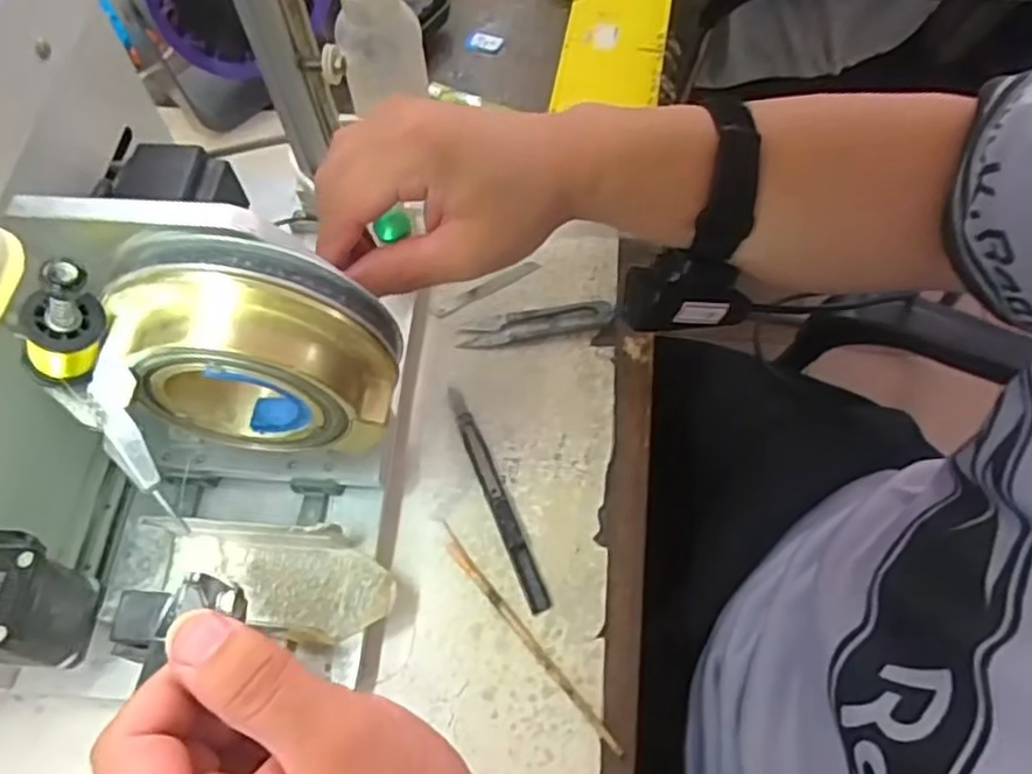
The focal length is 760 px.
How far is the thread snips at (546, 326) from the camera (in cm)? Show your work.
Opposite edges: (457, 335), (615, 319)
Physical size across the line of sight ≈ 10.4 cm
Size in pixels = sqrt((615 - 457)^2 + (335 - 319)^2) = 159 px
Distance from the camera = focal length * physical size / size in pixels = 760 * 10.4 / 159 = 49.7 cm
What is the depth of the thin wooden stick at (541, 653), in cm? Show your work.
Opposite edges: (441, 529), (619, 754)
Physical size across the line of sight ≈ 15.5 cm
Size in pixels = sqrt((619 - 441)^2 + (754 - 529)^2) = 287 px
Distance from the camera = focal length * physical size / size in pixels = 760 * 15.5 / 287 = 41.0 cm
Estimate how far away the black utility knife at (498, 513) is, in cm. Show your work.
Opposite edges: (453, 389), (545, 613)
Physical size across the line of sight ≈ 14.2 cm
Size in pixels = sqrt((545 - 453)^2 + (613 - 389)^2) = 242 px
Distance from the camera = focal length * physical size / size in pixels = 760 * 14.2 / 242 = 44.6 cm
